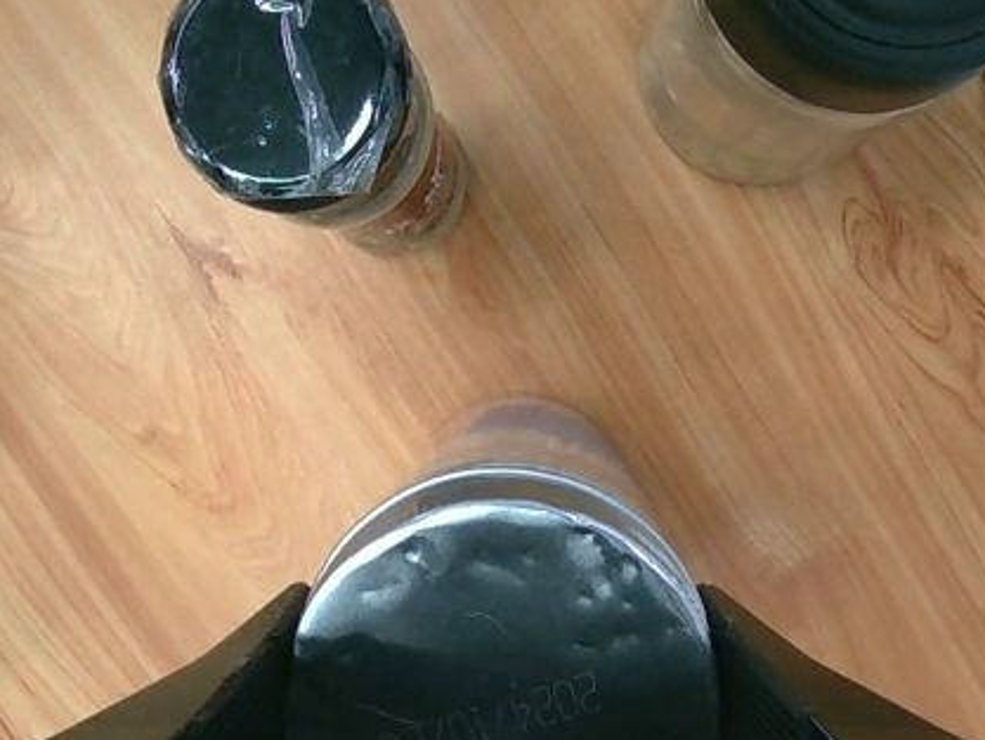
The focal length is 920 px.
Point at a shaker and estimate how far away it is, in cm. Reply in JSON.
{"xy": [504, 700], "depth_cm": 11.3}
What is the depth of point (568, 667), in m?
0.112
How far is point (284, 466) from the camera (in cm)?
26.2
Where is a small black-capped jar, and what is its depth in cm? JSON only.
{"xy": [294, 83], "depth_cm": 14.3}
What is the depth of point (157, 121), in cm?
24.6
